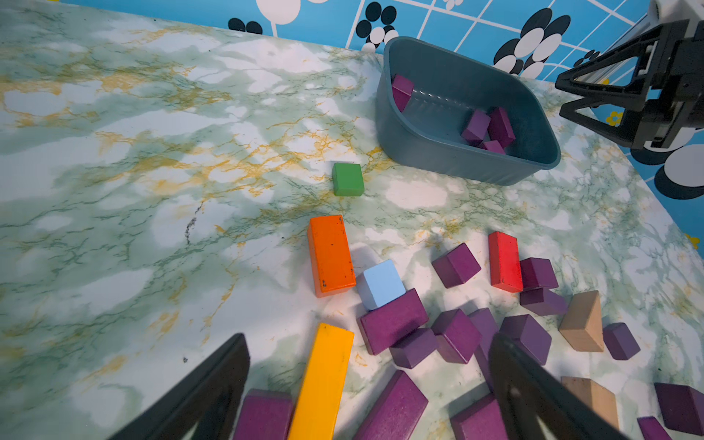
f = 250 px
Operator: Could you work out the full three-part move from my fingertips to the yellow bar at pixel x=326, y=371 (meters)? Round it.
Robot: Left 0.03m, down 0.09m, forward 0.05m
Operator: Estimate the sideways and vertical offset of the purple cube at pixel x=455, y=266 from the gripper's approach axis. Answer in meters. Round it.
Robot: Right 0.09m, down 0.07m
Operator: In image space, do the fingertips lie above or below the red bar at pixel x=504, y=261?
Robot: Below
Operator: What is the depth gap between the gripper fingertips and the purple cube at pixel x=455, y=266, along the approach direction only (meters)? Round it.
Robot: 0.13m
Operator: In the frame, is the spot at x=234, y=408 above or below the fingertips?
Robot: Below
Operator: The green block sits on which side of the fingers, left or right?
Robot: Left
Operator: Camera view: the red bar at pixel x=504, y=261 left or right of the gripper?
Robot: Right
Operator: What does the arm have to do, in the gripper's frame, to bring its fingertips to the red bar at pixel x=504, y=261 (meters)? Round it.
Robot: Right 0.16m, down 0.09m, forward 0.16m
